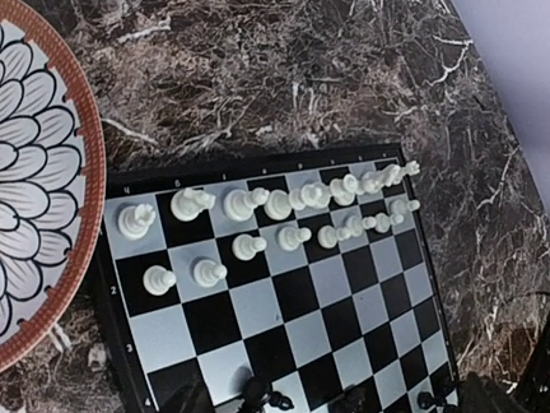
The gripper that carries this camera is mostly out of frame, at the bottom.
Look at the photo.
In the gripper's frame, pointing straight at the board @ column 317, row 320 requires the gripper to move down.
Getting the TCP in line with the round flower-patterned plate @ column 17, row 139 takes 170 millimeters left and 24 millimeters up.
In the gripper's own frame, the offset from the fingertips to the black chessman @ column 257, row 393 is 44 millimeters left, 127 millimeters down and 98 millimeters forward.
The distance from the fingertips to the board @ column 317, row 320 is 198 millimeters.
